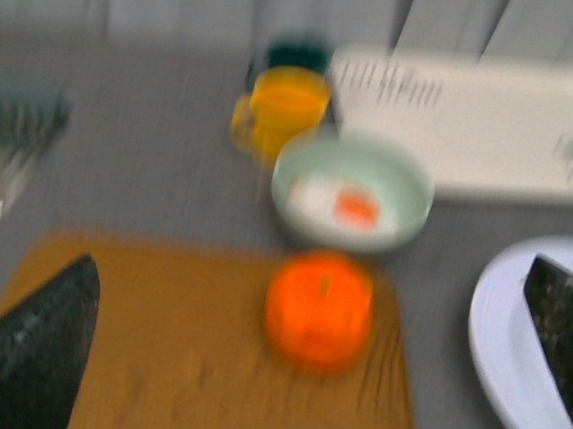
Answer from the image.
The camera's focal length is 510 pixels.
fingertip-to-wooden board at 186,396 distance ... 272 mm
end effector advance needed to reach the green bowl at 323,164 ... 357 mm
vertical error from the gripper's centerline to the white plate at 494,356, wrist view ... down: 217 mm
gripper advance to level with the white plate at 494,356 ... 165 mm
required lateral move for the green bowl at 323,164 ... right
